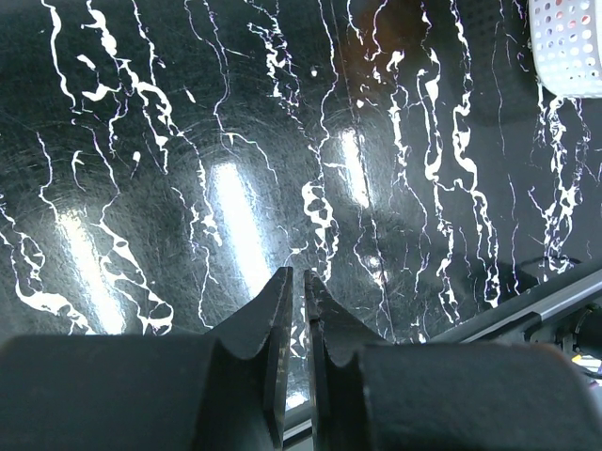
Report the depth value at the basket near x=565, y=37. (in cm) About 33.8 centimeters.
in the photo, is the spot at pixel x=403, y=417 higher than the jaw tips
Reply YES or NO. NO.
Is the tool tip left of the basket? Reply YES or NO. YES.
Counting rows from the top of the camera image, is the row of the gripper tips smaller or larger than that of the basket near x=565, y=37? Larger.
